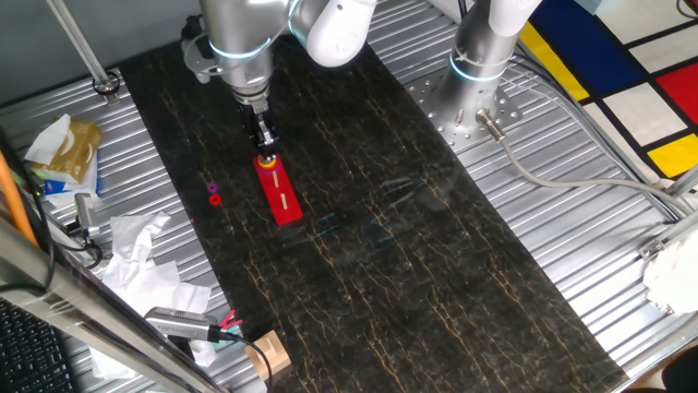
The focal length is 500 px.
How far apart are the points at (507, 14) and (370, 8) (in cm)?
32.2
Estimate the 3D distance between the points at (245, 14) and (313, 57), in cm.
11.7
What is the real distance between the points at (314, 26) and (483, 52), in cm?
43.3
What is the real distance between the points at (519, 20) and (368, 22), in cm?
35.9
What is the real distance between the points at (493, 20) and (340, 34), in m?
0.358
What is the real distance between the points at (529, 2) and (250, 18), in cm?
50.2
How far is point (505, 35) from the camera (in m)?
0.967
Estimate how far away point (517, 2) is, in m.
0.887
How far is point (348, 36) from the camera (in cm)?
73.5
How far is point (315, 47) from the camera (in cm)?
73.1
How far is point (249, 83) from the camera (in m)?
0.859
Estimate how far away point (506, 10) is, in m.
0.896
